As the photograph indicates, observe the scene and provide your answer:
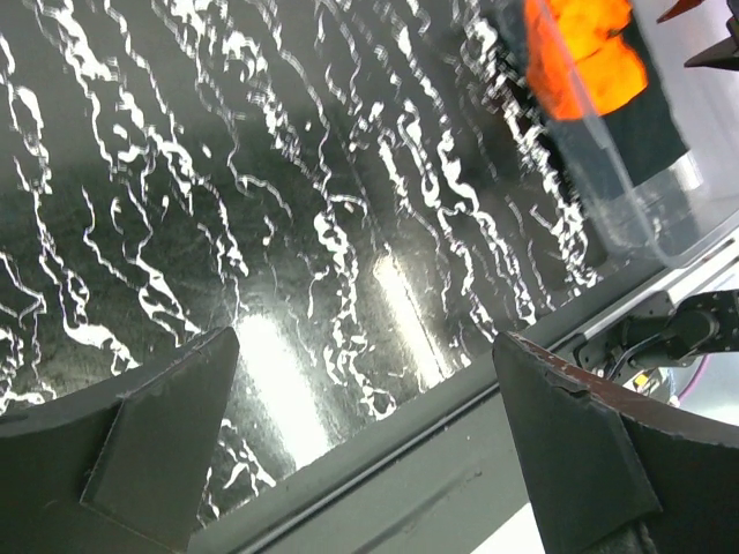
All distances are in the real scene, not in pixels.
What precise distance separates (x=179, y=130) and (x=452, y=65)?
1.064 feet

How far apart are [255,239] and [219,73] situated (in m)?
0.161

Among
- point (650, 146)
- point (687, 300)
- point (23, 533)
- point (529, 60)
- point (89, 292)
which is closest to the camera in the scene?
point (23, 533)

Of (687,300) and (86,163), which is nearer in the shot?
(86,163)

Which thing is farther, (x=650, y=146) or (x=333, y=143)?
(x=650, y=146)

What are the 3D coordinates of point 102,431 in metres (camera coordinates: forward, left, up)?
(0.074, 0.045, -0.025)

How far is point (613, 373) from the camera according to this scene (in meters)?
0.543

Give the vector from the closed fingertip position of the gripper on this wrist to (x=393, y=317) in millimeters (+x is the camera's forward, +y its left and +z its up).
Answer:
(301, -24, -17)

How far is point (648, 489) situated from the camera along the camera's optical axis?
0.068 metres

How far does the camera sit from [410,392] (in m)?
0.446

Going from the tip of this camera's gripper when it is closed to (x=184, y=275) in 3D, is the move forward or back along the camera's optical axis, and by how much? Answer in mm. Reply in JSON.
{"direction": "forward", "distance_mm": 228}

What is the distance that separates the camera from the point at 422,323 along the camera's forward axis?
462mm

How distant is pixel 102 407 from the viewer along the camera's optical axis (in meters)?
0.078

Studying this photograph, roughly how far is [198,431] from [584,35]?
63.3cm

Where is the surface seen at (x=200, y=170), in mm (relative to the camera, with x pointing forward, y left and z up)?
(396, 151, 98)

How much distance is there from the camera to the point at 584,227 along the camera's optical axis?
58.2 cm

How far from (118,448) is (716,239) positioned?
66.6 centimetres

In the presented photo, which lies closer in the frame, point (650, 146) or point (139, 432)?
point (139, 432)

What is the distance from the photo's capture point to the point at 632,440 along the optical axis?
0.239 ft

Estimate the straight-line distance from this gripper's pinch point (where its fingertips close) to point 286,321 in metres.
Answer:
0.268

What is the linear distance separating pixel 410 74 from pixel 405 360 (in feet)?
1.043

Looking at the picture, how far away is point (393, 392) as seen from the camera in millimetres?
438

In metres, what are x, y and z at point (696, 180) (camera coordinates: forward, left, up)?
(0.679, -0.497, 0.154)

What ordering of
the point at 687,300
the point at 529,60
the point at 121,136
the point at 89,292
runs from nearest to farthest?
1. the point at 89,292
2. the point at 121,136
3. the point at 687,300
4. the point at 529,60

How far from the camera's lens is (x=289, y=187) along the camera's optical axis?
0.427 meters

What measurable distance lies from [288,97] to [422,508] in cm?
41.9

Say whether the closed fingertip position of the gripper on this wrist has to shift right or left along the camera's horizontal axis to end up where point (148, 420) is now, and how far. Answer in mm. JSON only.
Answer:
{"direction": "left", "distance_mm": 43}
